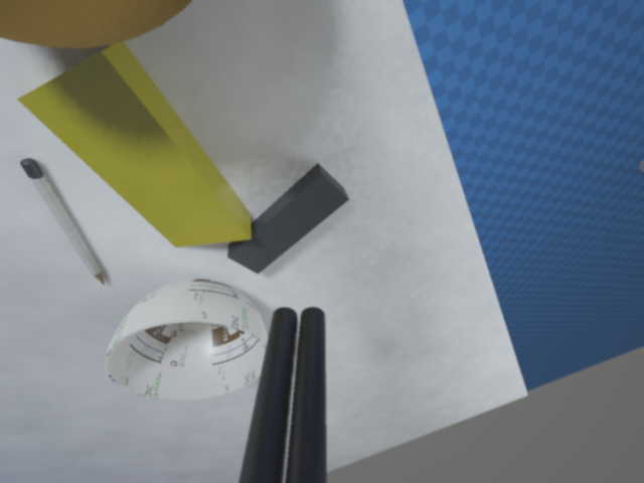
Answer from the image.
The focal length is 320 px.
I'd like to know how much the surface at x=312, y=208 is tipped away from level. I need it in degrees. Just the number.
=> 0
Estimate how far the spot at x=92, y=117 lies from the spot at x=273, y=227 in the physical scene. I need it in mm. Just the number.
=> 115
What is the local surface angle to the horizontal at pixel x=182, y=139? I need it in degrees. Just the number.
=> 90
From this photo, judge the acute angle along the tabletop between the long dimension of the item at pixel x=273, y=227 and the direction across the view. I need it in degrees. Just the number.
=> 41
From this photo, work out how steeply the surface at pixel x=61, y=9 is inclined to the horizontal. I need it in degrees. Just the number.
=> 81
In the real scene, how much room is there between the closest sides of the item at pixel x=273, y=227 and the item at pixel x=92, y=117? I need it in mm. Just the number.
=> 6
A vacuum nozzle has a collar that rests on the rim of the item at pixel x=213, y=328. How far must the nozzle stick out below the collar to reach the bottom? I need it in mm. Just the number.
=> 55
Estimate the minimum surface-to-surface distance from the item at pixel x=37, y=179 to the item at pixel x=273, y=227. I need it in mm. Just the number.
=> 92
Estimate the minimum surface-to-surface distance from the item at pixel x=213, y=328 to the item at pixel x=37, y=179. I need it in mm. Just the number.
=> 29
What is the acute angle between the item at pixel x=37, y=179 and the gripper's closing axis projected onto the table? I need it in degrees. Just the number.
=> 87
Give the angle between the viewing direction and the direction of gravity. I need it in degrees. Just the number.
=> 42
